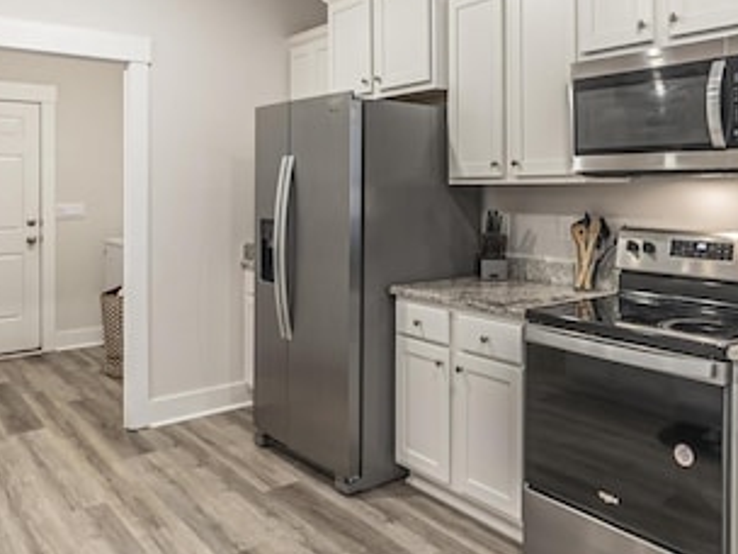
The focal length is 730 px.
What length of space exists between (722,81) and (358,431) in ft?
6.93

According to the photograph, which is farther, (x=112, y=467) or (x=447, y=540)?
(x=112, y=467)

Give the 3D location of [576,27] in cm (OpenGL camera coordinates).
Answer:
(77, 92, -254)

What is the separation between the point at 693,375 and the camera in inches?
77.3

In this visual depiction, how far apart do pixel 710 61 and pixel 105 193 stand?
5605 mm

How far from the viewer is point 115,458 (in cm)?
400

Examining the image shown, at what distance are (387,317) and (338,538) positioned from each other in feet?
2.93

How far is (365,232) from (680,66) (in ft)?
5.03

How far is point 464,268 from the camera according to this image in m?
3.52

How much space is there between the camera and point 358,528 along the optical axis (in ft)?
10.1

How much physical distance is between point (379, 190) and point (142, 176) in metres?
1.66

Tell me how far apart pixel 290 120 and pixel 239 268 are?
4.46 feet

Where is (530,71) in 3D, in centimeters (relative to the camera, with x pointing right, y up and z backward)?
(66, 84, -285)

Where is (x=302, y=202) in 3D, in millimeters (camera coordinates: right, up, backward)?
(-296, 358, -3490)

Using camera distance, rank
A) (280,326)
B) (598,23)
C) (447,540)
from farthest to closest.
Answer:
(280,326), (447,540), (598,23)

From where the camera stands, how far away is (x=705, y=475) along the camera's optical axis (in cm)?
198

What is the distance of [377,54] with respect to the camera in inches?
143

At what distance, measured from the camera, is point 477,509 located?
3.02m

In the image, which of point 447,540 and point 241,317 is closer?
point 447,540

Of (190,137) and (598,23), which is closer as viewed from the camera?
(598,23)

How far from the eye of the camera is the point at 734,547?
198 cm

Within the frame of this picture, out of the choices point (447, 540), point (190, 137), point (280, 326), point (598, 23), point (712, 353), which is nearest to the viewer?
point (712, 353)

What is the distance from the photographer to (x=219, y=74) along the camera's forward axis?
4469 millimetres
